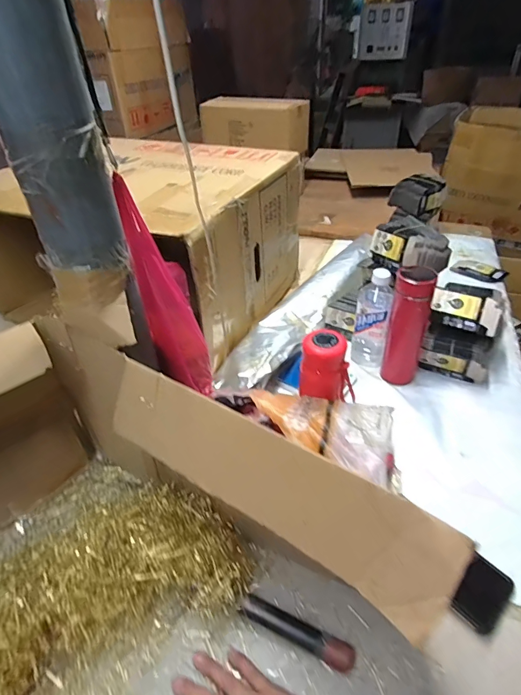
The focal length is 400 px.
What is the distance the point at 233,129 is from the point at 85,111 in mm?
1116

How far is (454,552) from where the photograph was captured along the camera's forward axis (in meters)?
0.277

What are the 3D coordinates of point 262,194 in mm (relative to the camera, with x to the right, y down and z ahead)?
(4, -298, 783)

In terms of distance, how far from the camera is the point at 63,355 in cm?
54.3

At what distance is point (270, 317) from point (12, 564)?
0.597 meters

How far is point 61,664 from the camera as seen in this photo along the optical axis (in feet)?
1.426

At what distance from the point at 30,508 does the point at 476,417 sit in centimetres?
72.7

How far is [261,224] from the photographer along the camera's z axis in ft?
2.653

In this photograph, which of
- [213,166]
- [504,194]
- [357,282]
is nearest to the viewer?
[213,166]

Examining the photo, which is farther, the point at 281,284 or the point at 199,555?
the point at 281,284

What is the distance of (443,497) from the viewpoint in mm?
566

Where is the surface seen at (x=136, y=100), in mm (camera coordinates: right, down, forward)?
(-511, -1016, 1647)

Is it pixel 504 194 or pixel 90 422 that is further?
pixel 504 194

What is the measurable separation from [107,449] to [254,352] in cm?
30.3

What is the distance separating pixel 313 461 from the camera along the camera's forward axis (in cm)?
33.8

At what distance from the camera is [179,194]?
714mm

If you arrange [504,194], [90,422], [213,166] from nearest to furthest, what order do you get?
[90,422], [213,166], [504,194]

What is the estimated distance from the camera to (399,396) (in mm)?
743

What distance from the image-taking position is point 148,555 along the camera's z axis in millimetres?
455

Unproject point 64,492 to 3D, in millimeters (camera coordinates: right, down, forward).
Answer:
(-300, 221, 613)

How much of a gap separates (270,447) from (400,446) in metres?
0.374

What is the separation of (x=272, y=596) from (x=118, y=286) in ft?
1.359

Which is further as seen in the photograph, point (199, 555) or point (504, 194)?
point (504, 194)
